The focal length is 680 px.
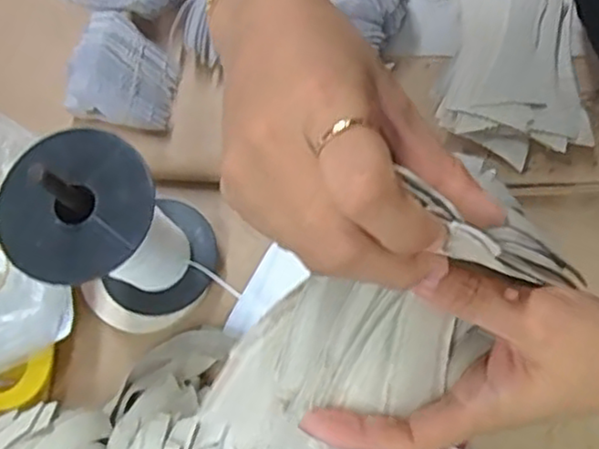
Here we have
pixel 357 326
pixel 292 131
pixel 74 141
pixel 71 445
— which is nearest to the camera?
pixel 292 131

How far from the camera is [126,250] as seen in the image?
42.5 centimetres

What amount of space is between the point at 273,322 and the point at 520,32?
407mm

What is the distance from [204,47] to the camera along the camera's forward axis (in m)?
0.602

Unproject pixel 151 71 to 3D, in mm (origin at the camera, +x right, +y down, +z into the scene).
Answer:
(-125, -132, 600)

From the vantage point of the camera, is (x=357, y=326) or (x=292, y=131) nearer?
(x=292, y=131)

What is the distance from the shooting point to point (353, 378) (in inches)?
10.78

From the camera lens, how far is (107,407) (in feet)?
1.867

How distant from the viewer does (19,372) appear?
0.549 meters

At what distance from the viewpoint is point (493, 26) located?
1.890 feet

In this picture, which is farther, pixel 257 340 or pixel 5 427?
pixel 5 427

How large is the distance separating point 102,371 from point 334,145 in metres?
0.447

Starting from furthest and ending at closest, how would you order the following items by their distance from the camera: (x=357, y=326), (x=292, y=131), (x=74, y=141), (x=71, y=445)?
(x=71, y=445) → (x=74, y=141) → (x=357, y=326) → (x=292, y=131)

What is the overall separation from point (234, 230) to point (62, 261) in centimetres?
19.3

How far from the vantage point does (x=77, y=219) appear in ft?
1.419

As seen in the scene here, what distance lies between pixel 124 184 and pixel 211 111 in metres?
0.198

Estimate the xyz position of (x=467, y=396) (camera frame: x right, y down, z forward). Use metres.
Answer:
(0.067, 0.069, 0.269)

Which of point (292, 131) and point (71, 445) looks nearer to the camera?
point (292, 131)

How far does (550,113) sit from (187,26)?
31.8cm

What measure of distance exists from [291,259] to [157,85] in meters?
0.190

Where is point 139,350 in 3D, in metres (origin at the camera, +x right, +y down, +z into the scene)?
(-0.131, 0.105, 0.583)

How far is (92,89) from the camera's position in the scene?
57.2 cm

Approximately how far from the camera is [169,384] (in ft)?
1.782
